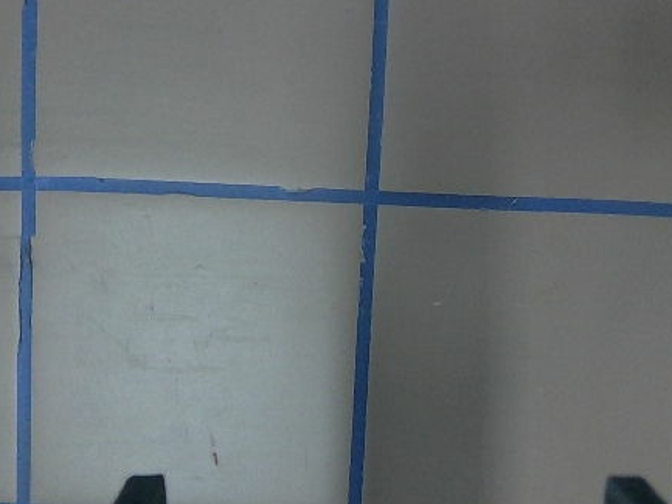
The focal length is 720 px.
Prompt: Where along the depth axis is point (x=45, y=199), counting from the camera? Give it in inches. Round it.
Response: 20

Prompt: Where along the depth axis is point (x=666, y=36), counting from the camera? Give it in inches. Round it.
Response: 20

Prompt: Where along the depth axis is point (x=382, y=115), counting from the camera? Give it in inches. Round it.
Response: 20

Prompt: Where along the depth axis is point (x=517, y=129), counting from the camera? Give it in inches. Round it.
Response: 20

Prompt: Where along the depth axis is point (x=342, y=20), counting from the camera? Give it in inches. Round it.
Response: 20

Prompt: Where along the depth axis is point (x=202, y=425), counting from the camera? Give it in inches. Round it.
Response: 21

